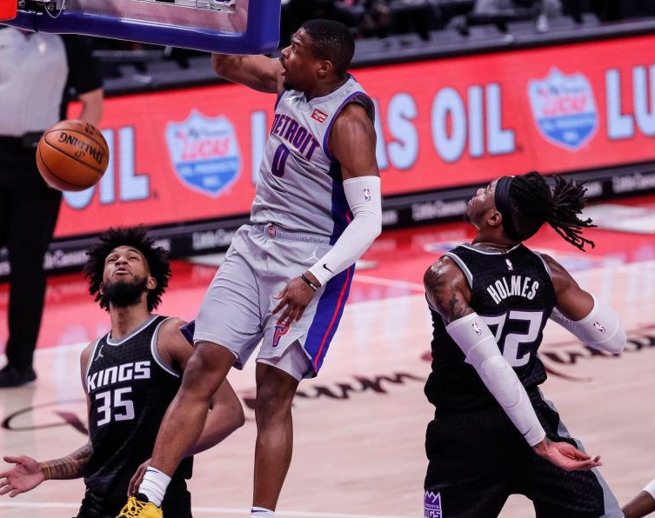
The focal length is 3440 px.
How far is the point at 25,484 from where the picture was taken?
41.6 ft

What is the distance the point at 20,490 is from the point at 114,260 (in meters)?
1.13

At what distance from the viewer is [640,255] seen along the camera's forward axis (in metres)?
27.2

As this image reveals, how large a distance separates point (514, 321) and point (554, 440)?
545 millimetres

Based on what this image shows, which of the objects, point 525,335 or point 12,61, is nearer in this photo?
point 525,335

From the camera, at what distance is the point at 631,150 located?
30451 mm

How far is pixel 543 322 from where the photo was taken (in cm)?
1252

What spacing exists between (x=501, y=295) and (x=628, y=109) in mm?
18024

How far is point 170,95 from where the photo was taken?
26352 millimetres

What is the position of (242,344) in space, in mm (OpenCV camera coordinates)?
(-323, 325, 13045)

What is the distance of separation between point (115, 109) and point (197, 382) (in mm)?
13193

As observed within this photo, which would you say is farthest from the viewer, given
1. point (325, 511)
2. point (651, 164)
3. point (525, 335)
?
point (651, 164)

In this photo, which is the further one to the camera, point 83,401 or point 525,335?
point 83,401

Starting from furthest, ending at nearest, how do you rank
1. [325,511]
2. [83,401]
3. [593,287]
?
[593,287] > [83,401] > [325,511]

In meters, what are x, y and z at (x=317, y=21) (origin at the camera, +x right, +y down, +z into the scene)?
(-0.04, -0.90, 13.06)

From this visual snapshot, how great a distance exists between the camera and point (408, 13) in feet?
110

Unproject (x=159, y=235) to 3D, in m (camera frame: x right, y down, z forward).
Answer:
(-1.29, -0.18, 26.38)

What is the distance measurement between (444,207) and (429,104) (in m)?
1.01

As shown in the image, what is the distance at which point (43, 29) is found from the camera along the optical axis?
13.4 m

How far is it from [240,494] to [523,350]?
523cm

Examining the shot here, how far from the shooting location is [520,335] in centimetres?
1240

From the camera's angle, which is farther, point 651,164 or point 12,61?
point 651,164

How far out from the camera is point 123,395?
12.9 metres
